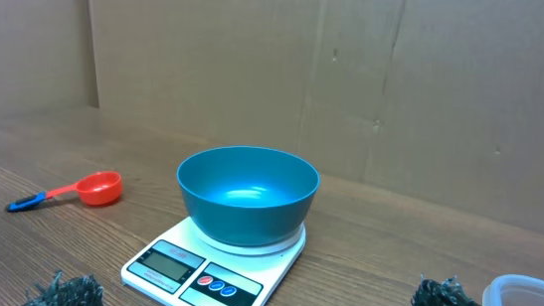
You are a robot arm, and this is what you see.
Query: What about the white scale seen at [214, 279], within 54 cm of the jaw tips? Reply YES or NO.
Result: YES
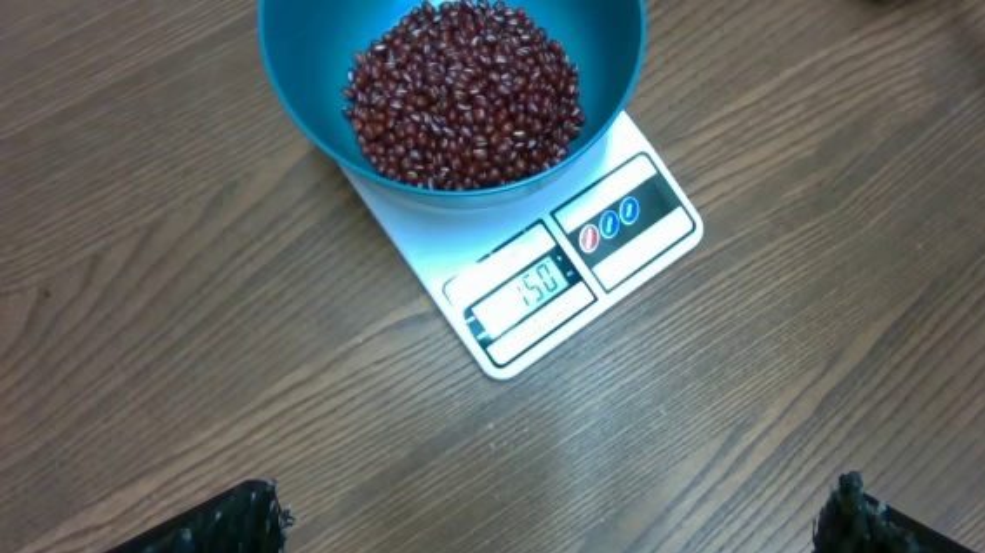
Query: What about the white scale seen at [528, 263], within 10 cm of the jaw tips? Reply YES or NO.
Result: NO
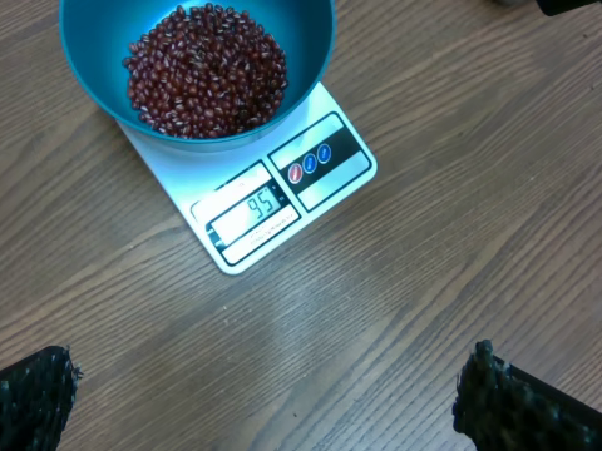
Query: What about the white scale seen at [251, 192], within 50 cm of the jaw tips? Reply YES or NO.
Result: YES
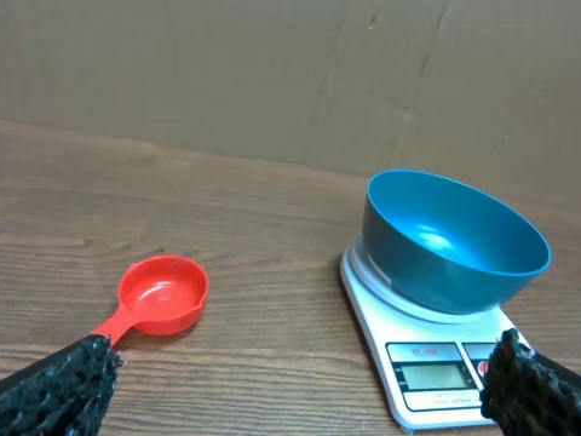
Query: What about the blue bowl seen at [458, 250], within 30 cm of the jaw tips? Reply YES or NO.
Result: NO
